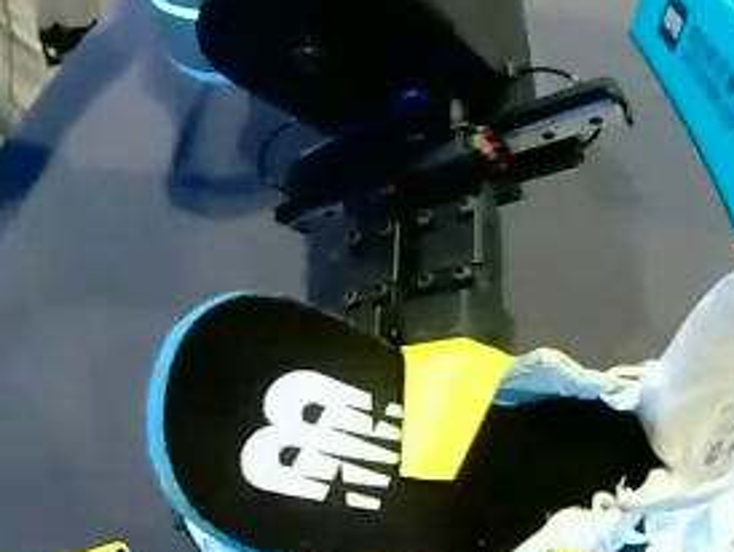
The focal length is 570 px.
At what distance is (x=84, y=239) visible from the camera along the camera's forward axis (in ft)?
1.161

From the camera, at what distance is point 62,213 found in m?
0.371

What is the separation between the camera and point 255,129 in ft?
1.415

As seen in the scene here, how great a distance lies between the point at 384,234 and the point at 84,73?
0.477 m

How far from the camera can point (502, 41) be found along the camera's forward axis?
0.172 metres

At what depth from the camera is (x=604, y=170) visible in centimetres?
42.6

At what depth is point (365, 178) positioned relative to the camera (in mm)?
183

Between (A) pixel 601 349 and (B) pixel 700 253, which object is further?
(B) pixel 700 253

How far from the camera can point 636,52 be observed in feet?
1.927

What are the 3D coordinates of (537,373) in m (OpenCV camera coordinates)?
(0.057, 0.031, 0.180)

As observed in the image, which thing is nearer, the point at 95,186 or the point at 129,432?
the point at 129,432

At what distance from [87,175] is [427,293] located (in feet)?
1.131

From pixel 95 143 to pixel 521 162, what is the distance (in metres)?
0.380

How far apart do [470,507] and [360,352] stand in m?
0.061

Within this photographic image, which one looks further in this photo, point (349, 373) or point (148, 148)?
point (148, 148)

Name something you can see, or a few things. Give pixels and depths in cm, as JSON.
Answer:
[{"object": "shoe", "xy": [727, 373], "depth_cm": 15.0}]

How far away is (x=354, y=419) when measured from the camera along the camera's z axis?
0.437 feet

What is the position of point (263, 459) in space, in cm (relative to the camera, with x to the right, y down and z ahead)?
(-2.1, 3.8, 11.1)
